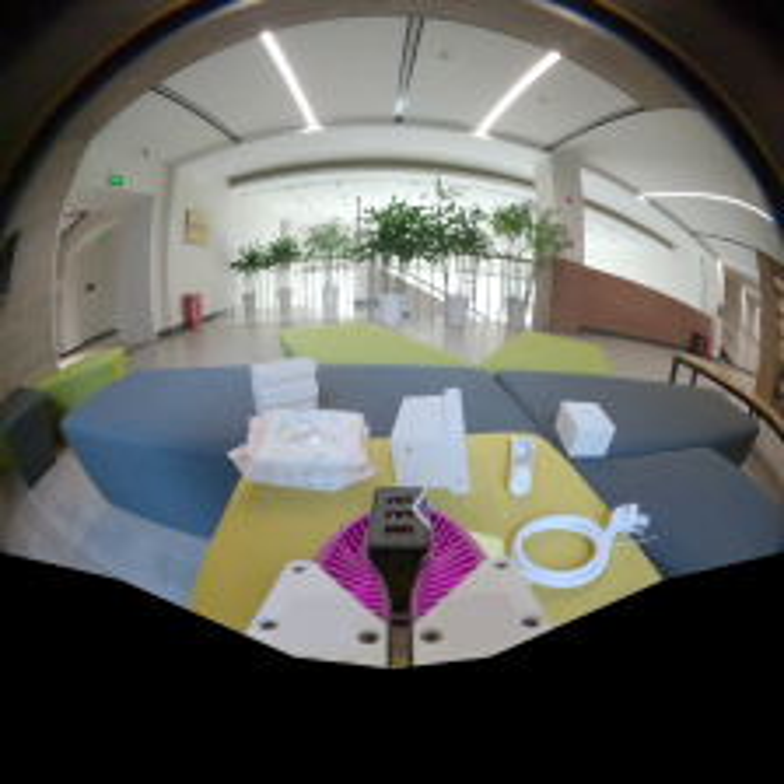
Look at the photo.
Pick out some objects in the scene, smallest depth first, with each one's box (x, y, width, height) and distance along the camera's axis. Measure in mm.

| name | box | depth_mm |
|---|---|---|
| white cable | [511, 504, 137, 84] | 216 |
| white box | [392, 388, 77, 106] | 295 |
| tissue pack | [228, 410, 146, 80] | 317 |
| white tube | [508, 438, 28, 59] | 348 |
| white box | [556, 402, 60, 56] | 428 |
| blue ottoman | [60, 368, 196, 171] | 471 |
| green ottoman | [480, 332, 132, 42] | 1156 |
| green ottoman | [280, 322, 192, 46] | 1215 |
| potted plant | [357, 196, 67, 130] | 3525 |
| potted plant | [424, 178, 66, 148] | 3598 |
| potted plant | [490, 200, 77, 126] | 3743 |
| red fire extinguisher | [182, 294, 21, 35] | 4061 |
| potted plant | [304, 220, 50, 98] | 5170 |
| potted plant | [231, 242, 35, 73] | 5217 |
| potted plant | [266, 238, 35, 80] | 5225 |

